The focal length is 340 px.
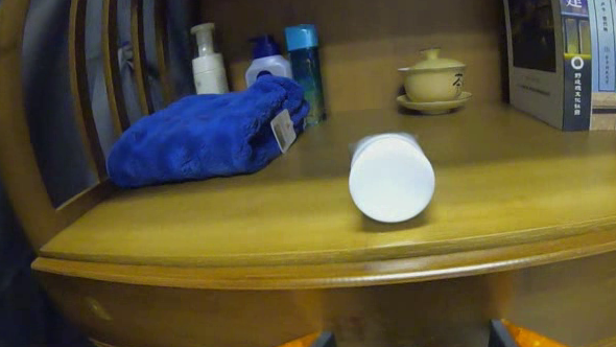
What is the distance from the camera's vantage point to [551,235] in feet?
0.376

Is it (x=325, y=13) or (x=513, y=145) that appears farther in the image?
(x=325, y=13)

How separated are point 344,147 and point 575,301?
0.731ft

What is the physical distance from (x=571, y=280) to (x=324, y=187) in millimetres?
151

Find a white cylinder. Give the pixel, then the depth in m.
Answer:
(392, 177), 0.139 m

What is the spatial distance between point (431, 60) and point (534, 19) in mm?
130

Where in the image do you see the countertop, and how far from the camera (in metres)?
(524, 201), 0.143 metres

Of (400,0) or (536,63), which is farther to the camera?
(400,0)

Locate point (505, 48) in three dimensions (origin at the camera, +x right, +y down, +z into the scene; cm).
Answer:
(25.6, -20.7, 38.4)

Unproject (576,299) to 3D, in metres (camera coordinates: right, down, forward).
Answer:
(0.115, 0.064, 0.106)

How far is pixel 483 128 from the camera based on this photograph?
0.924ft

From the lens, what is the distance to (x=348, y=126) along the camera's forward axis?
37.0 centimetres

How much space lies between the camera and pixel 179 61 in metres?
0.419

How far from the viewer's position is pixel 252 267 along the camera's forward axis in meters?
0.151

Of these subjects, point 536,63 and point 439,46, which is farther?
point 439,46

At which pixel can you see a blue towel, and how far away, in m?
[206, 135], 0.266 m

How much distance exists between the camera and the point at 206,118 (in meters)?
0.288

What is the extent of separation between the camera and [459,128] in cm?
29.5

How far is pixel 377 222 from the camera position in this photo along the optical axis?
156 mm

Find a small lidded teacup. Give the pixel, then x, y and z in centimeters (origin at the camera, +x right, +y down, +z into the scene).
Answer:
(433,79), at (13.1, -12.1, 34.5)

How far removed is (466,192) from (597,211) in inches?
2.78
